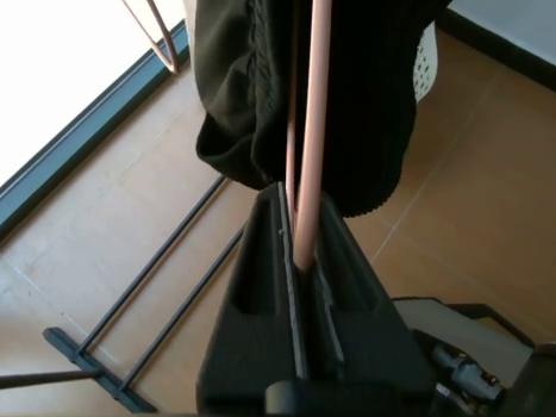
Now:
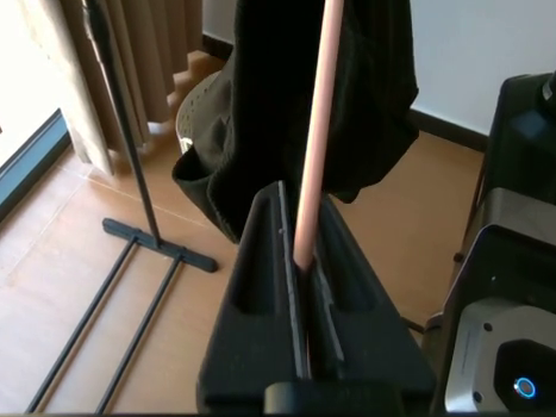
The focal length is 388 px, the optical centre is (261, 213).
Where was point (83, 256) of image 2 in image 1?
[186, 171]
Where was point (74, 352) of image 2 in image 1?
[166, 256]
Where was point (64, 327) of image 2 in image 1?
[161, 232]
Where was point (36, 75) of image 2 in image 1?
out of view
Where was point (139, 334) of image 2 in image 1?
[225, 255]
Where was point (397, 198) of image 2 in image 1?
[523, 177]
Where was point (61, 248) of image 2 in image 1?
[168, 159]
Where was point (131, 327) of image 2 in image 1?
[218, 246]
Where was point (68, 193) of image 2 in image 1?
[181, 106]
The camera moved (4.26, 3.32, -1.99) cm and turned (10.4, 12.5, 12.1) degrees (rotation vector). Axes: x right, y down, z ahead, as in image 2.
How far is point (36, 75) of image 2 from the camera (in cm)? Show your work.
Same point in image 1: out of view, so can't triangulate
Estimated depth ≈ 130.3 cm
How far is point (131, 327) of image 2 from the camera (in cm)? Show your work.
Same point in image 1: (218, 246)
Lens distortion: small
Corrected for the turn = (218, 246) rotated by (-10.4, -12.5, -12.1) degrees = (143, 341)
Disparity in y = 341 - 327 = 14 px
Pixels from centre = 341 - 213 = 128 px
Depth = (focal length × move down - pixels from centre × move ahead) / disparity = (388 × 3.32 - 128 × (-1.99)) / 14 = (1288.16 - (-254.72)) / 14 = 1542.88 / 14 = 110.2 cm
